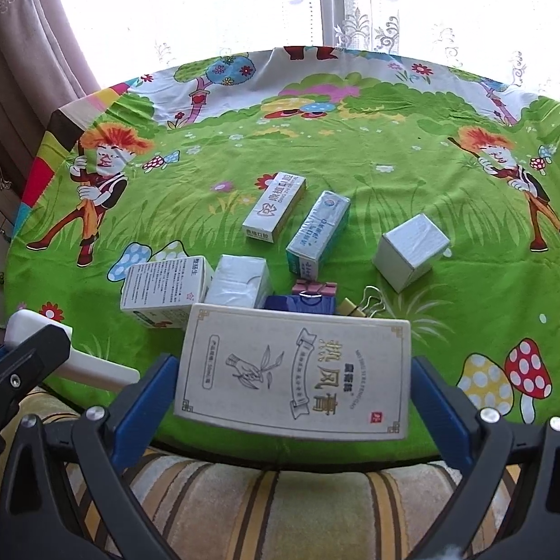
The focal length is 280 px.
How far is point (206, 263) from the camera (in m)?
0.191
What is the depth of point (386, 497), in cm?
10.4
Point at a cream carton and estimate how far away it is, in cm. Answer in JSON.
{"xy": [270, 372], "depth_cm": 10.2}
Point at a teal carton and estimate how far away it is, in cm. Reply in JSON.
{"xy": [310, 245], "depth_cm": 19.9}
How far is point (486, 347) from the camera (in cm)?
17.6
